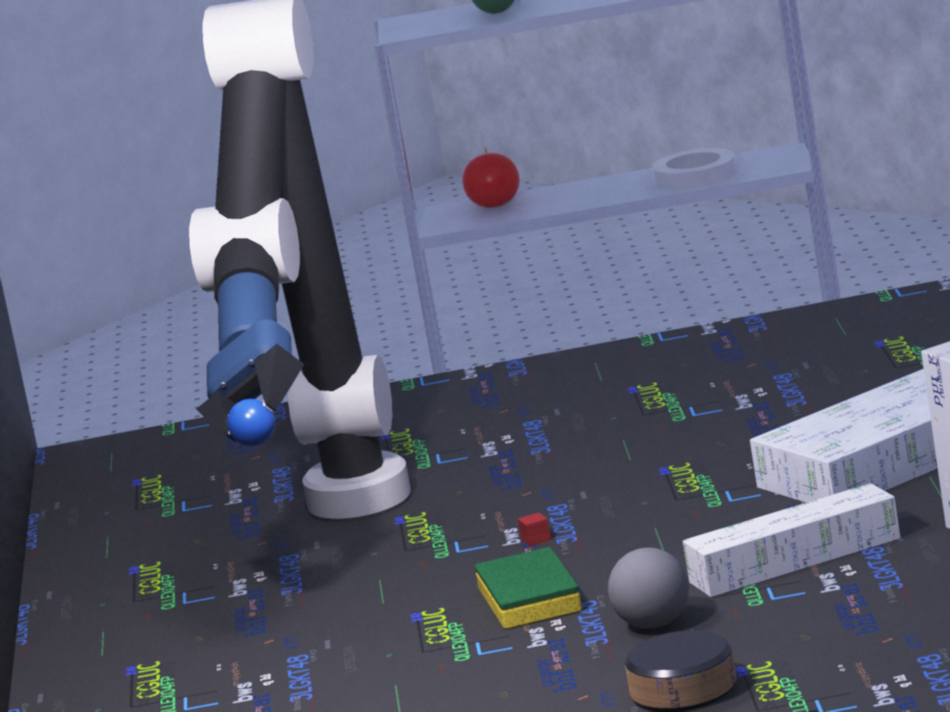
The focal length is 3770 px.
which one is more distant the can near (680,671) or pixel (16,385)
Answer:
pixel (16,385)
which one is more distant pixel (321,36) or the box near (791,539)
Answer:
pixel (321,36)
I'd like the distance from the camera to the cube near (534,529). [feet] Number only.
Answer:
11.0
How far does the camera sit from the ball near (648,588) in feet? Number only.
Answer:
10.1
